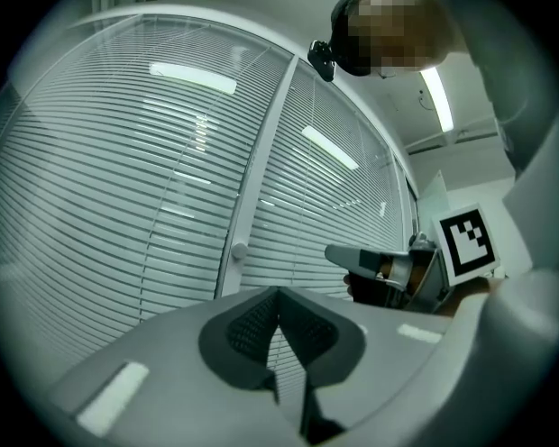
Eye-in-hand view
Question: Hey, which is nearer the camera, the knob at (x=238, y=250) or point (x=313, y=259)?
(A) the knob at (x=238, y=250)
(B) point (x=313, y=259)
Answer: (A) the knob at (x=238, y=250)

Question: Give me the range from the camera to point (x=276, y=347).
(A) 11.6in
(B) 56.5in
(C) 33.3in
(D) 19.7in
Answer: (A) 11.6in

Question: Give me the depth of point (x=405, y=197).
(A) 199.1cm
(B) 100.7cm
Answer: (B) 100.7cm

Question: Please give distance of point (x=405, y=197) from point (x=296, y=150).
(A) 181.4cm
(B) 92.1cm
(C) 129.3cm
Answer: (C) 129.3cm

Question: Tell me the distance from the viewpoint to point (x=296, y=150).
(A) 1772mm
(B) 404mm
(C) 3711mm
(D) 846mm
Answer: (B) 404mm

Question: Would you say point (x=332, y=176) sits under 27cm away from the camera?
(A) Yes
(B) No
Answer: (B) No

